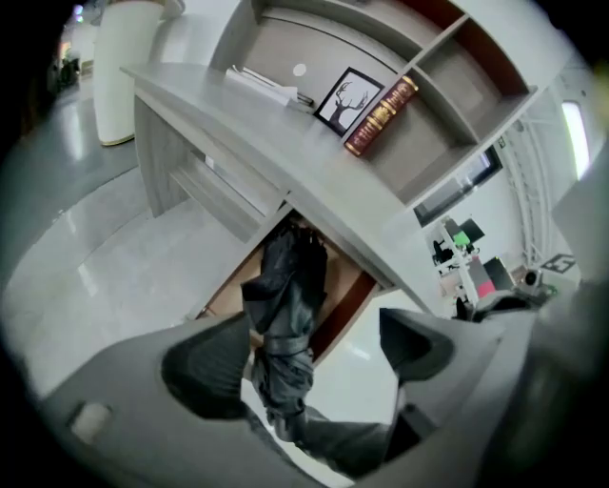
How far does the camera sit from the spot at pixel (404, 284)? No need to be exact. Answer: Roughly 15 cm.
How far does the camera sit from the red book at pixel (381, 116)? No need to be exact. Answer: Roughly 24 cm.
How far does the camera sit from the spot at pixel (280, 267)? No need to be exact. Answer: Roughly 16 cm.
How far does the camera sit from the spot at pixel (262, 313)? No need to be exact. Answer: Roughly 14 cm.
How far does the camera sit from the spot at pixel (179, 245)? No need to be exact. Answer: Roughly 62 cm.
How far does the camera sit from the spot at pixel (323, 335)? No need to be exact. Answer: Roughly 22 cm.
